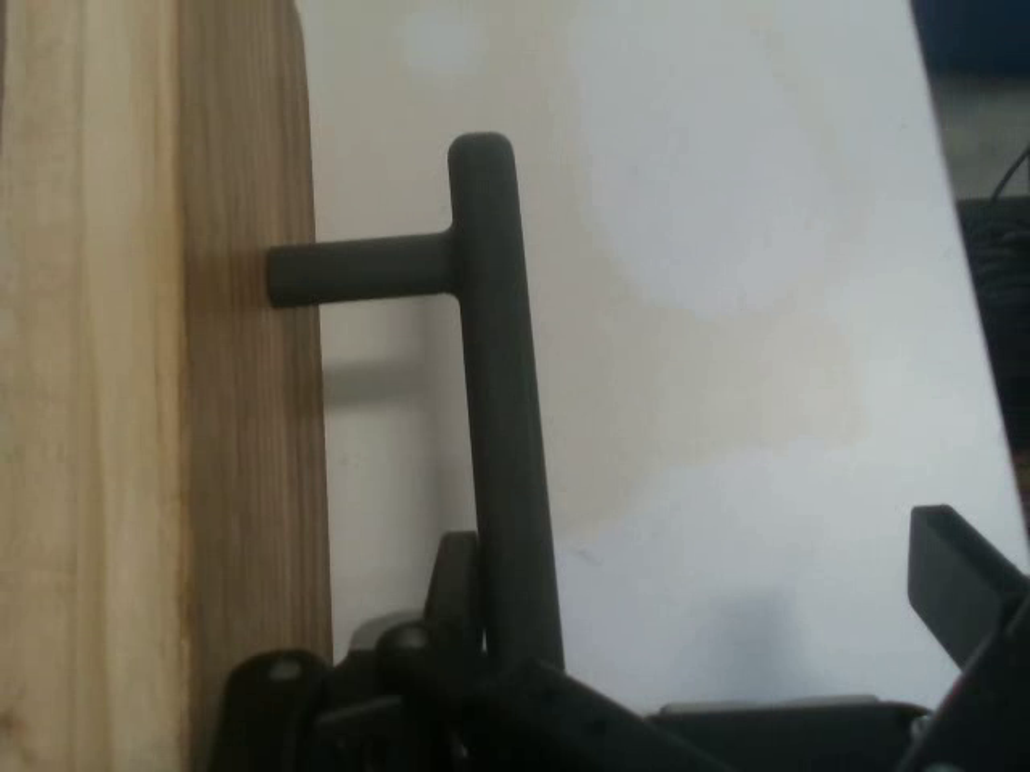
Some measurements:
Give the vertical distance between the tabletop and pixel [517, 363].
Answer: Its height is 0.094 m.
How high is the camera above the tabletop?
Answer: It's 0.262 m up.
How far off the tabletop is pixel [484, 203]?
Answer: Its height is 0.094 m.
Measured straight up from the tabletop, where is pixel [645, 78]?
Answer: Its height is 0.000 m.
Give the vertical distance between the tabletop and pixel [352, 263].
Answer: Its height is 0.093 m.
